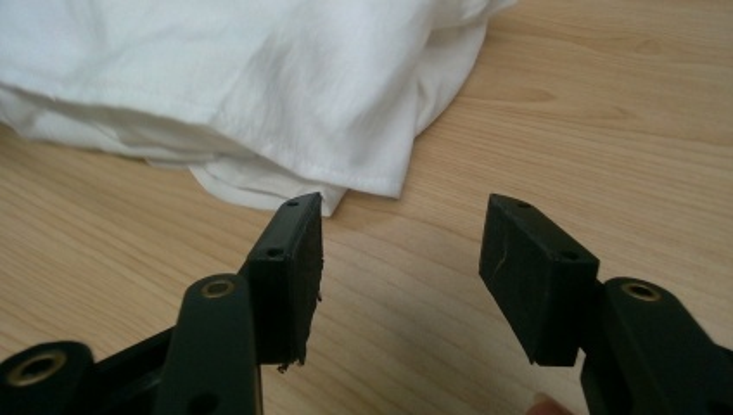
The point at column 661, row 165 sits 161 mm from the camera.
Seen from the camera, the point at column 536, row 42 lies at a depth of 218 mm.
The point at column 694, row 99 is at a depth of 179 mm.
